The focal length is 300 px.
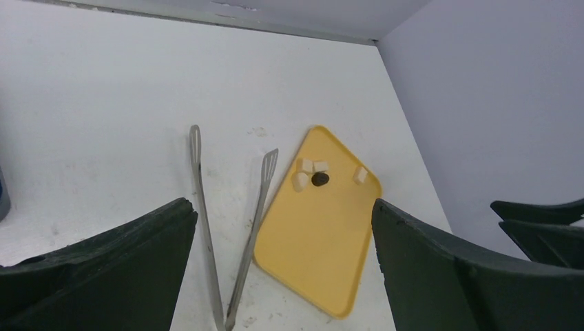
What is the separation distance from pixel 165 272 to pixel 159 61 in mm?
411

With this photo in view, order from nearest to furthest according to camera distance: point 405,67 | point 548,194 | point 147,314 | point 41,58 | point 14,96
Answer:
point 147,314 < point 14,96 < point 41,58 < point 548,194 < point 405,67

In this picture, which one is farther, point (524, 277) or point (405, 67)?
point (405, 67)

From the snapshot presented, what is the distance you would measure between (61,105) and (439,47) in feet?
2.73

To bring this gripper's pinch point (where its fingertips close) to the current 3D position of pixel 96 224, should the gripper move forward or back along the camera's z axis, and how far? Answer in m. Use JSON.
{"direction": "forward", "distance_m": 0.186}

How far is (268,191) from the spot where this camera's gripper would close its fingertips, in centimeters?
34.2

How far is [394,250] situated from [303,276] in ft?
1.29

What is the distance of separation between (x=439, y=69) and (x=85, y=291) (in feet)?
2.95

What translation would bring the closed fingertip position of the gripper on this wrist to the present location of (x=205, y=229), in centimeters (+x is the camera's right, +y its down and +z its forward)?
(-11.1, 6.6, 25.7)

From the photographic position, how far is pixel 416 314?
3.64 inches

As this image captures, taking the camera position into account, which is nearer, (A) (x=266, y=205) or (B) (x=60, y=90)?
(B) (x=60, y=90)

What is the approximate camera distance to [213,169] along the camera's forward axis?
0.44 metres

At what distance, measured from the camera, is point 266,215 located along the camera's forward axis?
46.8 centimetres

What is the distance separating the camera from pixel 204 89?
1.554ft

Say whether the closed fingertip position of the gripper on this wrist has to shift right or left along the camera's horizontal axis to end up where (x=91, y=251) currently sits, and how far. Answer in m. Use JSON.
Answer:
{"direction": "left", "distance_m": 0.049}

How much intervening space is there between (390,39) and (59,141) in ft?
2.80

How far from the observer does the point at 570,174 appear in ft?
2.08

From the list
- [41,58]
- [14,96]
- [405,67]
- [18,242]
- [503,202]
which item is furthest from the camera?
[405,67]

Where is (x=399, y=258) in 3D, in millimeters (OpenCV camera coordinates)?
(39, 32, 107)

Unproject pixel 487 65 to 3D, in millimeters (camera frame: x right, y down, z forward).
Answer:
(476, -249, 709)

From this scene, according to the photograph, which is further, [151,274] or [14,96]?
[14,96]

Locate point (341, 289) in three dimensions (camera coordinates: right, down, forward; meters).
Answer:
(0.090, 0.209, 0.517)

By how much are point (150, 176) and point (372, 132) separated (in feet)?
1.68

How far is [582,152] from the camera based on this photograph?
613mm

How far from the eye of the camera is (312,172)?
1.771ft

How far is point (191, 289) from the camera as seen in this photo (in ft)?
1.23

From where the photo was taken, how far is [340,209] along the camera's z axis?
0.57 metres
